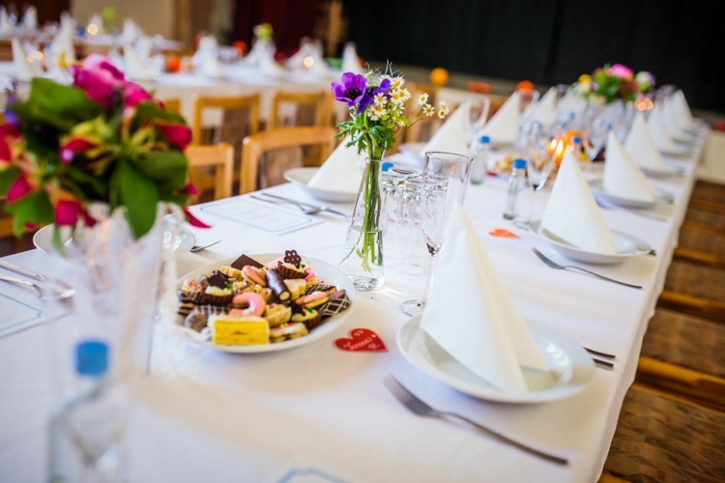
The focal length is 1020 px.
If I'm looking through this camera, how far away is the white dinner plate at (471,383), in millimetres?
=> 1124
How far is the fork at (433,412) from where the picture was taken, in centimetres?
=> 109.8
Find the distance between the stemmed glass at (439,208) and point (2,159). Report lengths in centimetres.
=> 57.6
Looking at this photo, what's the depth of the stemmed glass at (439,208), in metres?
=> 1.348
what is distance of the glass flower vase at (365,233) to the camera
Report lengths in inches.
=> 55.4
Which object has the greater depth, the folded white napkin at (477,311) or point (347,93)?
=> point (347,93)
